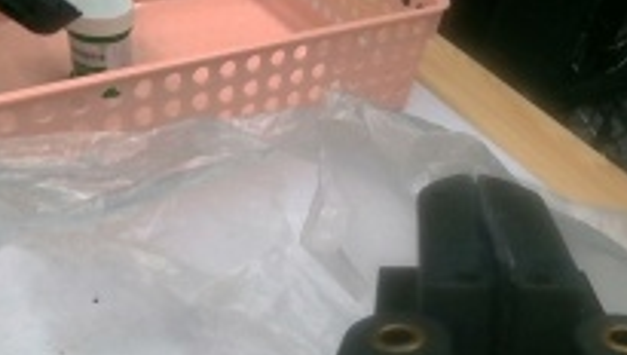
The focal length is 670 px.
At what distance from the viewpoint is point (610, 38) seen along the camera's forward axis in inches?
67.49

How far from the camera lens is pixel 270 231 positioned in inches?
13.92

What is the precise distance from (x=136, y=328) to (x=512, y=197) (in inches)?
9.44

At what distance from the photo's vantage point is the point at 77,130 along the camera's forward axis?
322mm

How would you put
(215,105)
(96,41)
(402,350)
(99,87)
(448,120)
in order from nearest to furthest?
1. (402,350)
2. (99,87)
3. (215,105)
4. (96,41)
5. (448,120)

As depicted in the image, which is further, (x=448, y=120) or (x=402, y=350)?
(x=448, y=120)

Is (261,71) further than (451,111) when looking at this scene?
No

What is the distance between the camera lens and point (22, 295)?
1.037ft

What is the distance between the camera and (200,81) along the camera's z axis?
34.2cm

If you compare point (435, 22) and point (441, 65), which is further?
point (441, 65)

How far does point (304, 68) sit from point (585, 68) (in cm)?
154.9

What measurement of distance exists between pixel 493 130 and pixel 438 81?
66mm

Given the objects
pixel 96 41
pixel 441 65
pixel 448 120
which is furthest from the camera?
pixel 441 65

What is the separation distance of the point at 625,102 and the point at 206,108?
5.846 ft

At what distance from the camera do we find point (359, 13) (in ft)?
1.584

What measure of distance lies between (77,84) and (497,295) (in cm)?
26.0

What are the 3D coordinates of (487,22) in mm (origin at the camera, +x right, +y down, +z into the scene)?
(385, -341, 1442)

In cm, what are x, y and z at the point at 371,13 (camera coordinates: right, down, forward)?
(4.2, -11.5, 47.4)

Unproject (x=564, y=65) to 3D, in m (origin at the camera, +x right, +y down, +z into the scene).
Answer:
(0.636, -0.286, 1.628)

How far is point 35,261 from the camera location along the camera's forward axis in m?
0.331

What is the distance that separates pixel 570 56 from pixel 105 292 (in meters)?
1.543

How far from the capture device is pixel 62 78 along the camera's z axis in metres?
0.445

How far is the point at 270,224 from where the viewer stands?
356 millimetres
